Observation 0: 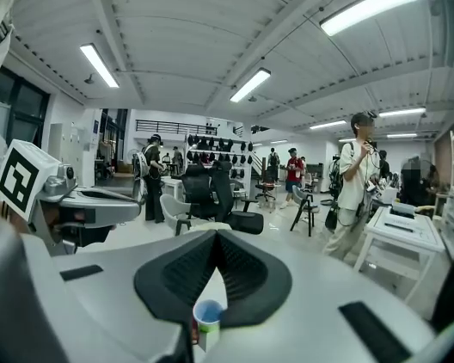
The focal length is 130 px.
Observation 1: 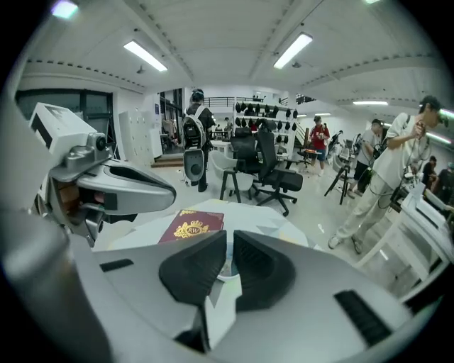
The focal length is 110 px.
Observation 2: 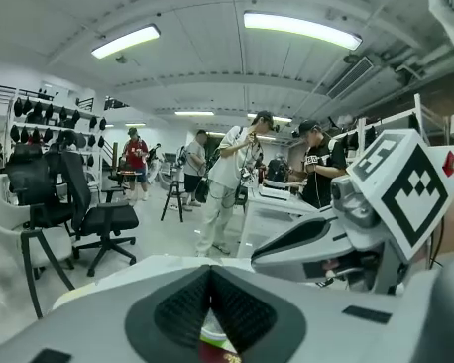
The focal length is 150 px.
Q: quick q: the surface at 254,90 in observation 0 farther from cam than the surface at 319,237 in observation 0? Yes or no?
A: yes
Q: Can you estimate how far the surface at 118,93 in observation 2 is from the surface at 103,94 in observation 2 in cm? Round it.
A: 40
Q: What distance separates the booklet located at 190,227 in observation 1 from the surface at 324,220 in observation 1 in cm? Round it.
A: 173
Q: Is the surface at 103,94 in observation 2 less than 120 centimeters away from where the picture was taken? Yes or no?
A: no
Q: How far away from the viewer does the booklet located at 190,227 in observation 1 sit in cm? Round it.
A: 27
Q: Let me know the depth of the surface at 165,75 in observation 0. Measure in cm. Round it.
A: 188
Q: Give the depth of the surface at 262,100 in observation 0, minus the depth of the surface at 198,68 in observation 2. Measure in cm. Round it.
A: 49
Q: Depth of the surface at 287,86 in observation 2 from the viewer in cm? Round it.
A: 260
